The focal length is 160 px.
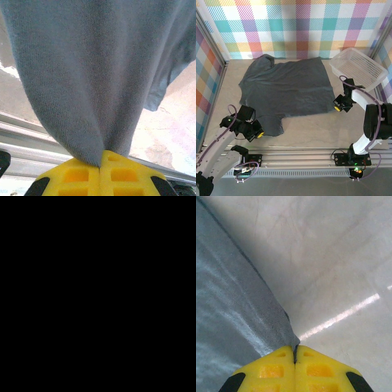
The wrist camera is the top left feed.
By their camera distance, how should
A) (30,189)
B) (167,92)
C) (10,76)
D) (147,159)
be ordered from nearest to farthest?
(30,189)
(10,76)
(167,92)
(147,159)

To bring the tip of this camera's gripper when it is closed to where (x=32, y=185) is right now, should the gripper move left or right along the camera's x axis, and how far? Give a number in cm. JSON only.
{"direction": "left", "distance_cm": 2.5}

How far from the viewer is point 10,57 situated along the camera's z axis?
0.400ft

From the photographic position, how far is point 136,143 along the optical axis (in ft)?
0.83

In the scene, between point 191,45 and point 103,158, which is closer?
point 103,158

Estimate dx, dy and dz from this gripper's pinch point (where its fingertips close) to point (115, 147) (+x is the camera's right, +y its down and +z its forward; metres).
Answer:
(0.013, 0.003, 0.031)

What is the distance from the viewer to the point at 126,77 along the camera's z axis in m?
0.15

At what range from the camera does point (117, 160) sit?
0.08 m

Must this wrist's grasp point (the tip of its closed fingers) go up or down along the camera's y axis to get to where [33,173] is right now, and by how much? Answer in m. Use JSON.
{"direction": "down", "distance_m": 0.061}

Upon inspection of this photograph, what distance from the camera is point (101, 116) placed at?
131mm

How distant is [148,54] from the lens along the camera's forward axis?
15.0 centimetres

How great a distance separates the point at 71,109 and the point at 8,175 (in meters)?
0.16

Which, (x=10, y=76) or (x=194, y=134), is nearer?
(x=10, y=76)

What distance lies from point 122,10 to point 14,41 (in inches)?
3.32

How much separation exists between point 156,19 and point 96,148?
0.411 ft

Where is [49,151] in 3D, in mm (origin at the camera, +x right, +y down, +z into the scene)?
(-58, 64, 191)

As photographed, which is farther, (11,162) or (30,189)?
(11,162)

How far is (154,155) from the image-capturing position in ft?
0.98

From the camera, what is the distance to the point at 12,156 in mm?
175

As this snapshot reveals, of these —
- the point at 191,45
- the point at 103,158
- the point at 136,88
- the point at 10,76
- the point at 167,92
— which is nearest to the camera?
the point at 103,158

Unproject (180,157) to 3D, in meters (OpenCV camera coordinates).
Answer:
(0.182, 0.131, 0.349)

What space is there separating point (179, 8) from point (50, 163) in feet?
0.73

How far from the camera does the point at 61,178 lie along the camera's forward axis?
6.3 cm

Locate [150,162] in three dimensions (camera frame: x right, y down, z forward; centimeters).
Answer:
(10.1, 12.4, 30.7)

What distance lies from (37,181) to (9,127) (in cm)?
11.4

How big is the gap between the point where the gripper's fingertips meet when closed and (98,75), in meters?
0.07

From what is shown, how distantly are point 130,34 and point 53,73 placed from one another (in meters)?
0.08
